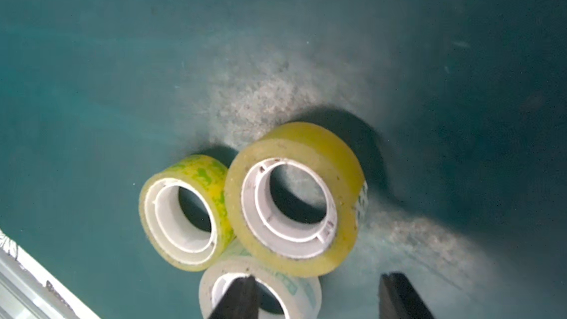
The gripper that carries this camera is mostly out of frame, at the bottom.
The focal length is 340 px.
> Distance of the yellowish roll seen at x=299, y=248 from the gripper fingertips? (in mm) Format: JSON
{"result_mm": 25}
